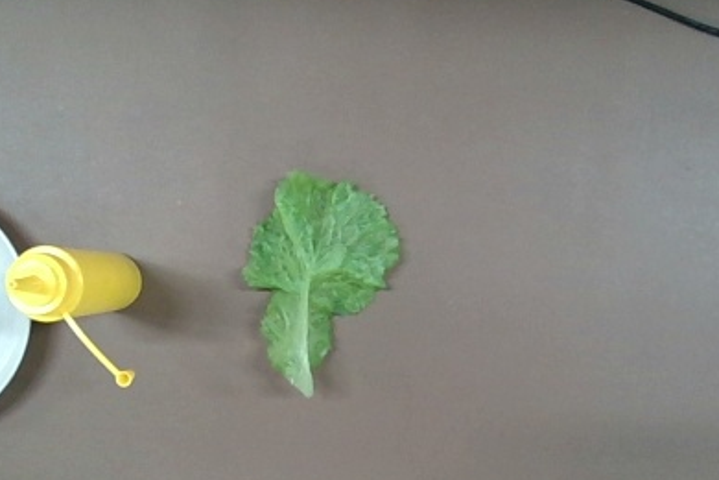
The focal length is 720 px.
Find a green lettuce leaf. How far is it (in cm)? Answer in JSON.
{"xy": [318, 268], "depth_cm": 56.3}
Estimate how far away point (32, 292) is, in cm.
42.8
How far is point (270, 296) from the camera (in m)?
0.59
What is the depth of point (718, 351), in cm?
59.0
